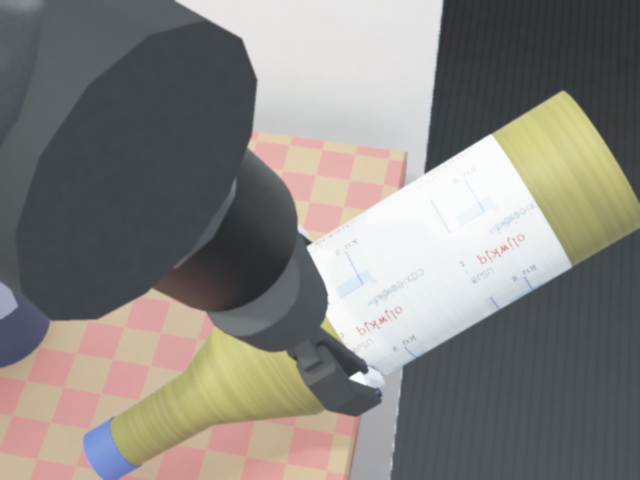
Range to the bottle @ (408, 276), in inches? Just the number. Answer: 19.4
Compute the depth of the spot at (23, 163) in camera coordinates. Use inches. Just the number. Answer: 9.2
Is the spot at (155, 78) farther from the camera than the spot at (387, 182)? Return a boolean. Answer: False
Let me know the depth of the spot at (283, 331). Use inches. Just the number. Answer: 15.9
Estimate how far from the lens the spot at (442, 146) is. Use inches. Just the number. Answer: 73.7
